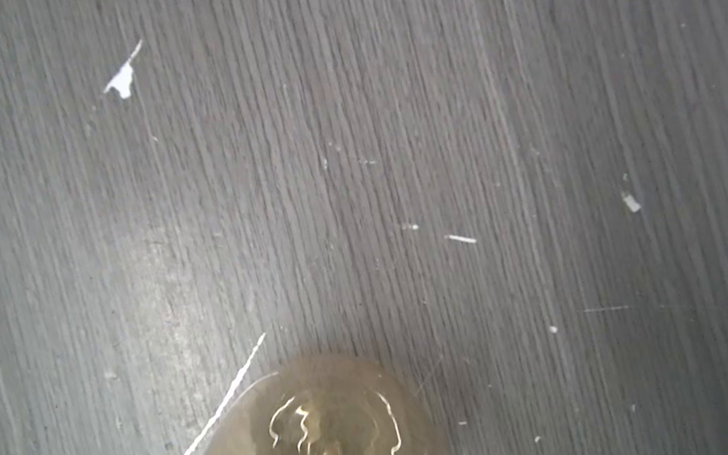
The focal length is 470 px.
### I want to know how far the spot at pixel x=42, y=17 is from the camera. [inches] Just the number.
6.3

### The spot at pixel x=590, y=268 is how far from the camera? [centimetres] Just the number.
16.0

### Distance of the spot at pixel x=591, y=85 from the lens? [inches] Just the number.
6.4

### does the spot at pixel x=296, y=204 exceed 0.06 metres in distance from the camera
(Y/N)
Y

